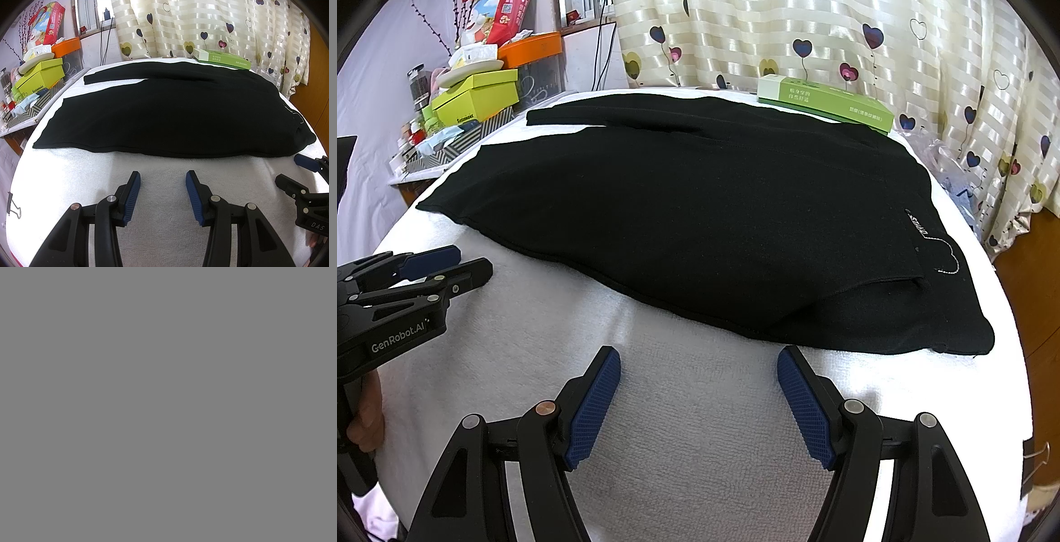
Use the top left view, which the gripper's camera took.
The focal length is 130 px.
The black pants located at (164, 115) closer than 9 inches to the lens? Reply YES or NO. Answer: YES.
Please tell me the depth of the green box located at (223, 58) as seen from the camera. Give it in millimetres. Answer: 404 millimetres, roughly.
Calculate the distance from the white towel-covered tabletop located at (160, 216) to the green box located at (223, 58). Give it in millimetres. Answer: About 541 millimetres apart.
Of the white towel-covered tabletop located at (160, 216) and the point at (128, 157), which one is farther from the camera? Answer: The point at (128, 157).
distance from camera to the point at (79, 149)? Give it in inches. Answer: I'd say 5.9 inches.
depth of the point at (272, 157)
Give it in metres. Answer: Around 0.130 metres.
